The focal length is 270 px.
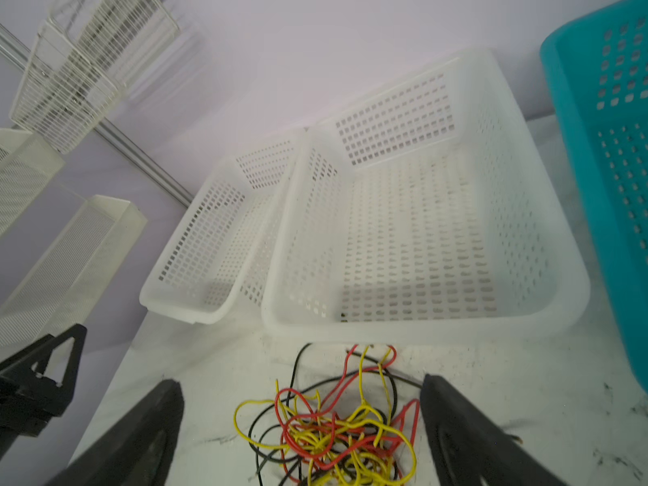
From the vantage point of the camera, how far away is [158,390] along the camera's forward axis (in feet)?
0.266

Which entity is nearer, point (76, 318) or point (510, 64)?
point (510, 64)

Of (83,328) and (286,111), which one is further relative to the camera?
(286,111)

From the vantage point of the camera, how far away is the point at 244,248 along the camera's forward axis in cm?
54.7

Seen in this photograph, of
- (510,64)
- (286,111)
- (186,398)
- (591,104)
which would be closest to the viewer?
(591,104)

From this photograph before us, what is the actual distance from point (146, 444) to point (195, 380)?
0.432 metres

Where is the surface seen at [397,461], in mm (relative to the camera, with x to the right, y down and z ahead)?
(66, 189, 267)

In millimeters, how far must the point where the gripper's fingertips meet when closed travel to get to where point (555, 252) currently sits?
193

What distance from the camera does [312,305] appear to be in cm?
34.5

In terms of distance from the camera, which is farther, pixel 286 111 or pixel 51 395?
pixel 286 111

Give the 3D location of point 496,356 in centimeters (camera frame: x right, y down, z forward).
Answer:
(15.7, 9.8, 27.3)

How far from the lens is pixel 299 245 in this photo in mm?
360

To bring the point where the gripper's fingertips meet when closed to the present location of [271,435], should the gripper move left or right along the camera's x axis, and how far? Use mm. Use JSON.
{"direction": "left", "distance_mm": 54}

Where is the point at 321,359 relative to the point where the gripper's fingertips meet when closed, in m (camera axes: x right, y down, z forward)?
(0.005, 0.091, 0.257)

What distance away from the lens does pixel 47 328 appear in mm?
393

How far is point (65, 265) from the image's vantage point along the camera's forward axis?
50.8 cm

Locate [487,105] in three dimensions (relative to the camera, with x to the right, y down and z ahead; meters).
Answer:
(0.184, -0.148, 0.328)

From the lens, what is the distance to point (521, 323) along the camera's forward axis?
0.604 ft

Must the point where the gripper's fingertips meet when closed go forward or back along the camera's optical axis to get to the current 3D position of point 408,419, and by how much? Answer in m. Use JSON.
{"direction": "forward", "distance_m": 0.183}

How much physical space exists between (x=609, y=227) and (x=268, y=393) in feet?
1.191

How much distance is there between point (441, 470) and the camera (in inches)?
3.52

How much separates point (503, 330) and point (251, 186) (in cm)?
56.0

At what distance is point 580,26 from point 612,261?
24.9cm

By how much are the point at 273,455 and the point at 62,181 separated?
65.3cm

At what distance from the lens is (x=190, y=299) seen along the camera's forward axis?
1.701ft

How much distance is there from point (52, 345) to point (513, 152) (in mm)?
492

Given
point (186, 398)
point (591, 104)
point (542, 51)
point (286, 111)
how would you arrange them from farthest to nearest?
1. point (286, 111)
2. point (186, 398)
3. point (591, 104)
4. point (542, 51)
